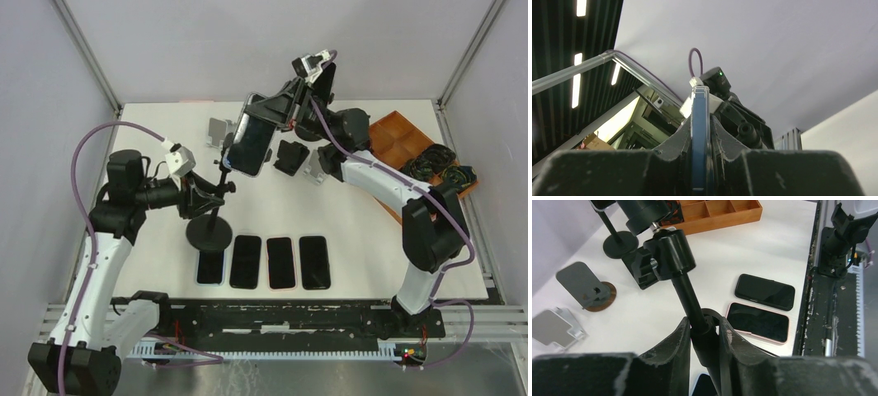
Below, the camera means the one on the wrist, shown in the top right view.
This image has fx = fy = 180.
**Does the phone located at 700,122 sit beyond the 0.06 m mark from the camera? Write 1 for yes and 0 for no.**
1

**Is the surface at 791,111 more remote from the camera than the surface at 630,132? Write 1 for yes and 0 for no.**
0

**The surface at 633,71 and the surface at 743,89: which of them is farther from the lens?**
The surface at 633,71

